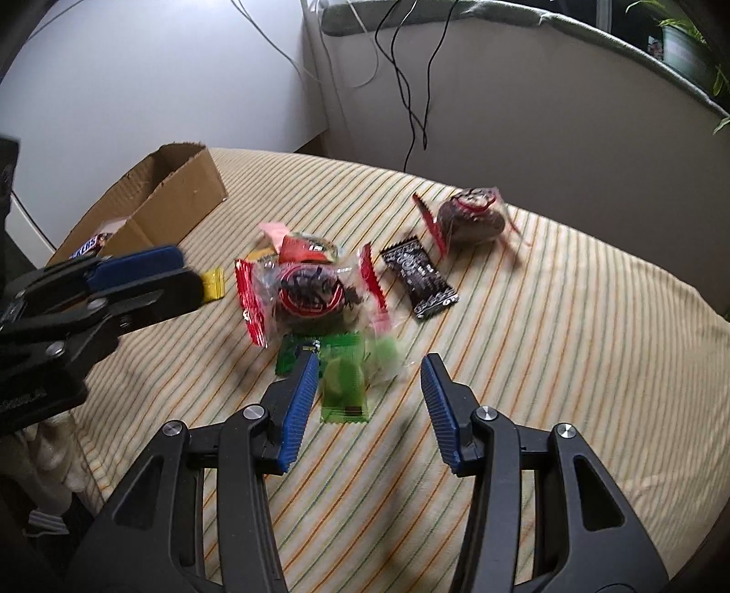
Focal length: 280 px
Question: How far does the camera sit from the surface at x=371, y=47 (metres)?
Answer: Looks like 0.389 meters.

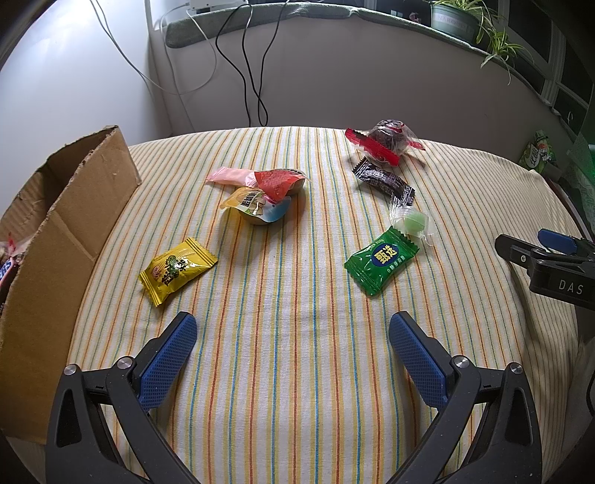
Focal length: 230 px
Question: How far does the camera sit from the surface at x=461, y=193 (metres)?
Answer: Looks like 0.170 meters.

